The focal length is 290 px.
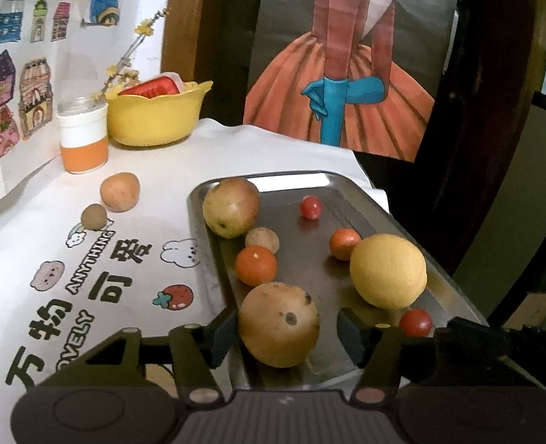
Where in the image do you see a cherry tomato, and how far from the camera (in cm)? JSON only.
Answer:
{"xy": [310, 207], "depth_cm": 29.5}

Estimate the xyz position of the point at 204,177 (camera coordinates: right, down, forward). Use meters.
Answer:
(-0.093, -0.061, 0.376)

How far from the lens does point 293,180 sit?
35.9 centimetres

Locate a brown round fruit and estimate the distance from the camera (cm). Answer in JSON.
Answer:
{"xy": [279, 323], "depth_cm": 13.2}

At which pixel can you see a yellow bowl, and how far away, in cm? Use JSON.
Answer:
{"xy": [157, 121], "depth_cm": 39.9}

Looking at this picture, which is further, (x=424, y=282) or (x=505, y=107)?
(x=505, y=107)

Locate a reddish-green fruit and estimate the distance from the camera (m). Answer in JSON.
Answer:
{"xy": [230, 207], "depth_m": 0.241}

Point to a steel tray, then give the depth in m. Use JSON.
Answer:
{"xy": [361, 193], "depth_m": 0.337}

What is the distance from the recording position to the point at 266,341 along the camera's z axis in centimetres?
13.2

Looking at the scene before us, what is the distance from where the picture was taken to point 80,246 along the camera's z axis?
0.745 feet

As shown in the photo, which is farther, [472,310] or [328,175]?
[328,175]

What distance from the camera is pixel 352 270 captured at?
20.5cm

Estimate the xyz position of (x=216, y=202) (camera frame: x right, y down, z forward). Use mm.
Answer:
(-49, -17, 243)

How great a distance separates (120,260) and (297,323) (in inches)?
6.77

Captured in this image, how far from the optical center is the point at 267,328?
0.435 feet

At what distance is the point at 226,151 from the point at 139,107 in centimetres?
16.4

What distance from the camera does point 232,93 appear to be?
30.17 inches

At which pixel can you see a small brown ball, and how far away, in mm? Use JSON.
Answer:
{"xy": [94, 216], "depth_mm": 241}

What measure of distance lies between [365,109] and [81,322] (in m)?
0.872

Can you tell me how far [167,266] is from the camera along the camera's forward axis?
22.5cm

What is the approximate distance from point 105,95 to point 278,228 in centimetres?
33.1

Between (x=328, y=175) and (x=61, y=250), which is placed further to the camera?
(x=328, y=175)

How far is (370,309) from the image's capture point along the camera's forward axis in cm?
20.8
